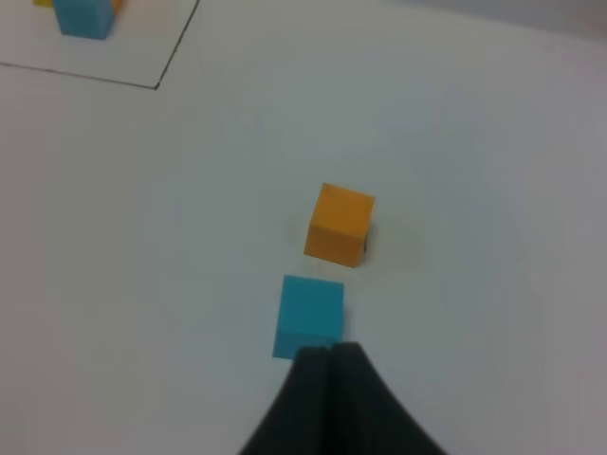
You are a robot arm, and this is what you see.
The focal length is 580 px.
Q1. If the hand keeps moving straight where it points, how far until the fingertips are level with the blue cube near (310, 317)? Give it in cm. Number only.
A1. 20.7

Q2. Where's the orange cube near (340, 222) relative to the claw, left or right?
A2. right

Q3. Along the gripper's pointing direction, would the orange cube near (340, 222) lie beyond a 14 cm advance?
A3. yep

